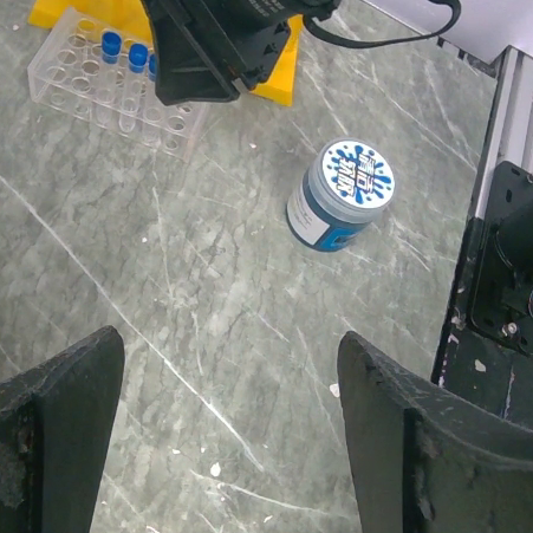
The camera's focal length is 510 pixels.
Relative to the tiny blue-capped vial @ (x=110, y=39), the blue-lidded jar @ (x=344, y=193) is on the right in the image.
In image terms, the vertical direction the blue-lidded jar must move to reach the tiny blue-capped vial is up.
